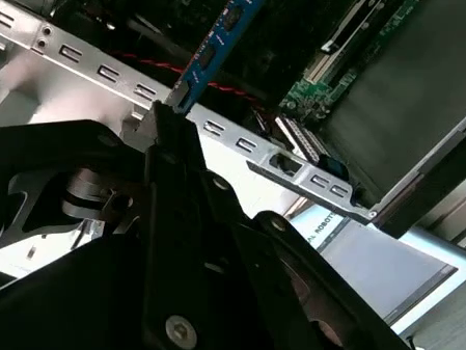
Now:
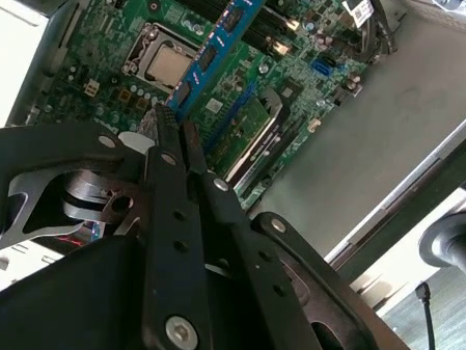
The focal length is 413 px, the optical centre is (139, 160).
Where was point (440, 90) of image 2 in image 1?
out of view
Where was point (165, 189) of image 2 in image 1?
on the gripper
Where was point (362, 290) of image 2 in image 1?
[444, 216]
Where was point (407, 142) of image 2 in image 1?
out of view
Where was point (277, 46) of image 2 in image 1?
out of view
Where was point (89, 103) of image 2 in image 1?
out of view
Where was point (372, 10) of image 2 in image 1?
out of view
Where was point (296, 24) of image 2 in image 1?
out of view
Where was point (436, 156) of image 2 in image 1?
out of view
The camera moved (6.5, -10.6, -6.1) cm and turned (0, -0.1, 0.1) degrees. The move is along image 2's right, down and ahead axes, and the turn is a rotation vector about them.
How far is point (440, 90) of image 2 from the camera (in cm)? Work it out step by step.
Match in image 1: out of view, so can't triangulate
Estimated depth: about 28.8 cm
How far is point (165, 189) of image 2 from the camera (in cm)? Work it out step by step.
Match in image 1: it moves with the camera, so can't triangulate
Estimated depth: about 10.6 cm
